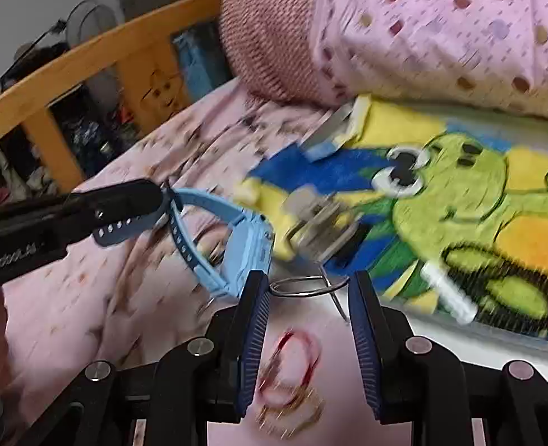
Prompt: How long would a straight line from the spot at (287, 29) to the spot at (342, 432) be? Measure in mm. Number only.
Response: 433

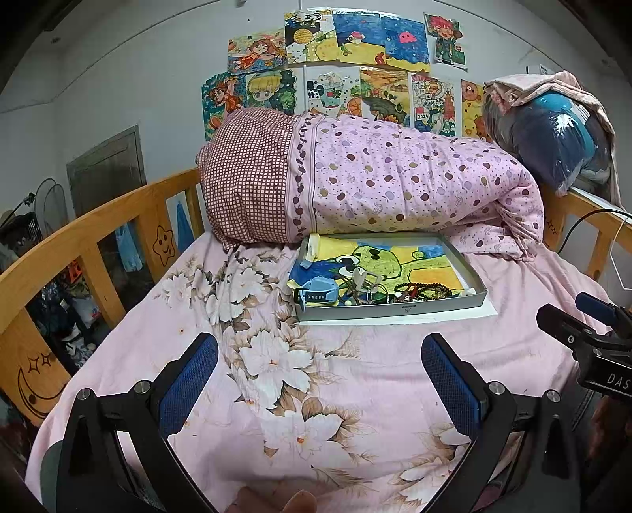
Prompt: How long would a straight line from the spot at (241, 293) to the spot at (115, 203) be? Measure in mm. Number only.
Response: 308

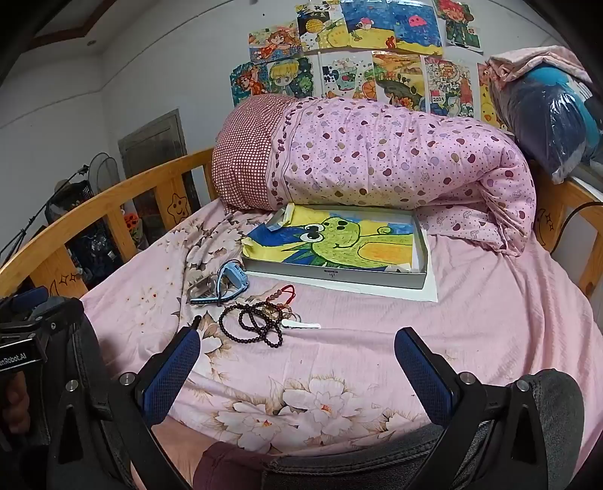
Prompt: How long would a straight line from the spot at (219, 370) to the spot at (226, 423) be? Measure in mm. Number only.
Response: 79

